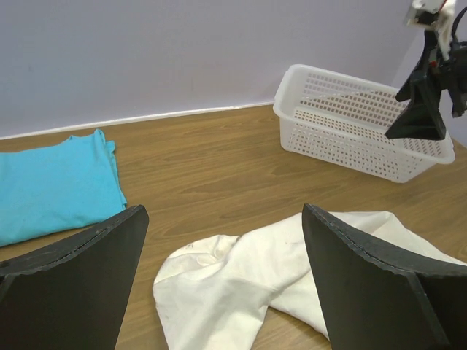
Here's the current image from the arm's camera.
Query: Does the cloth @ <59, 187> appear on the left or right relative to the tool tip?
Result: left
Query: how far ahead of the gripper tips is the cloth @ <59, 187> along its axis
Result: ~0.201 metres
